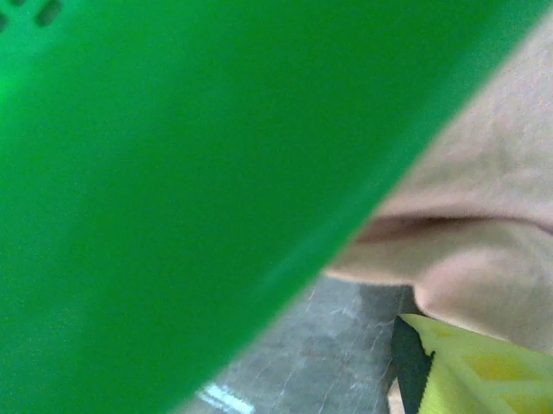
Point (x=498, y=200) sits 5 inches from the camera.
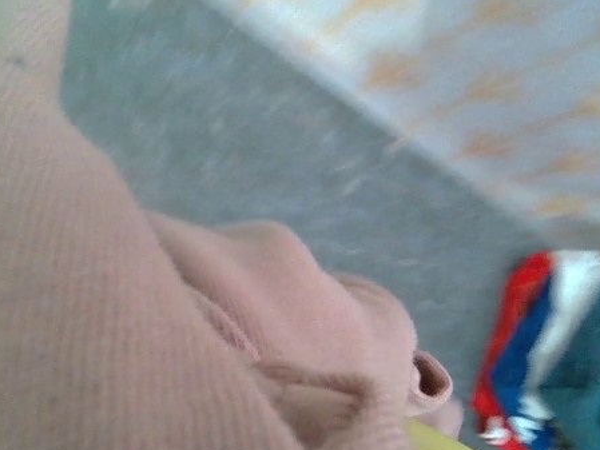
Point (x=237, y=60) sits 17 inches from the camera.
